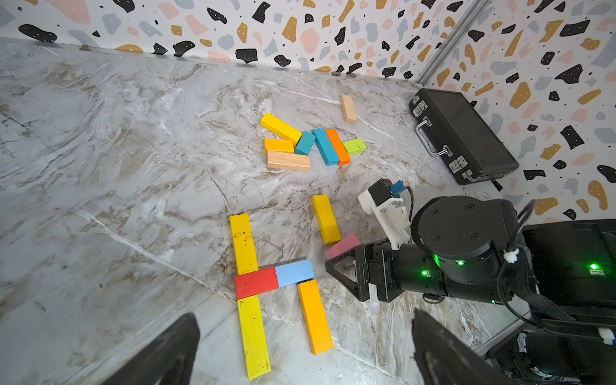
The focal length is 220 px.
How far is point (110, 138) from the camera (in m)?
0.363
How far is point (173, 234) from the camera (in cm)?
32.4
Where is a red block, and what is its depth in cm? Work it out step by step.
Location: (257, 282)
Endpoints: (236, 288), (277, 277)
Size in the image = sqrt((277 - 236)**2 + (288 - 277)**2) = 42 px
True size ~ 5.9 cm
Depth = focal length * true size / size in the image = 220 * 5.9 / 42 = 30.9 cm
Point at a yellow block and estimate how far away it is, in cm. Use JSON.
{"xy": [315, 318], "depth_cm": 31.6}
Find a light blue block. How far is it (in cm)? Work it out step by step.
Location: (292, 273)
Endpoints: (277, 277), (312, 268)
Size in the image = sqrt((312 - 277)**2 + (277 - 268)**2) = 36 px
True size ~ 5.8 cm
Depth = focal length * true size / size in the image = 220 * 5.8 / 36 = 35.4 cm
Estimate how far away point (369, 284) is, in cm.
37.8
